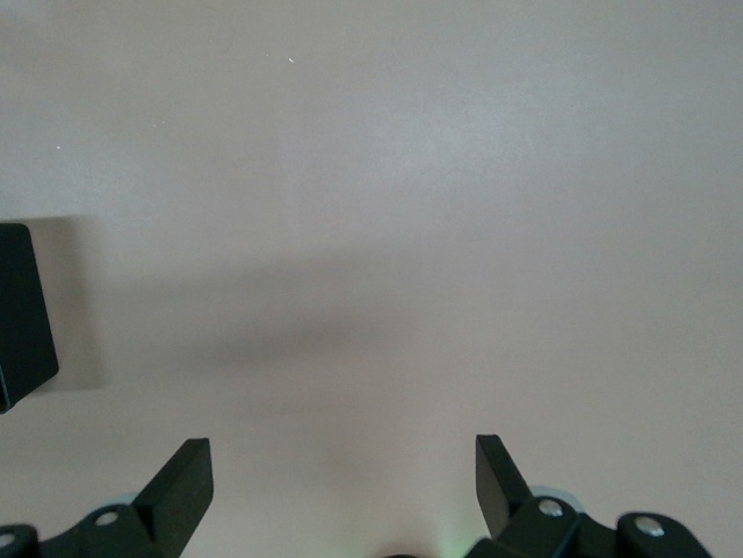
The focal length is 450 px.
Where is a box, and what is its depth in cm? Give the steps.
Location: (22, 314)
Opposite edges: (29, 230), (29, 393)
Apparent size = 393 − 230 = 163 px
True size ≈ 22.3 cm
Depth = focal length × true size ÷ apparent size = 450 × 22.3 ÷ 163 = 61.6 cm
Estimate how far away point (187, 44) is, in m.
0.573
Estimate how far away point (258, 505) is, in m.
0.700
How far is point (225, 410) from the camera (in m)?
0.671
